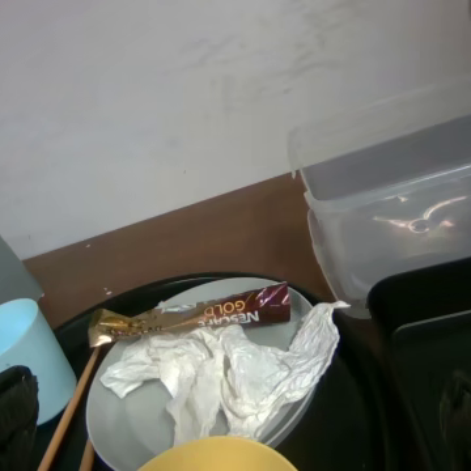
To land on the light blue cup located at (3, 329), should the pale plate located at (128, 423) move up or down on screen? up
The pale plate located at (128, 423) stays put; if you carried the light blue cup located at (3, 329) there, would you move it right or left across the image? right
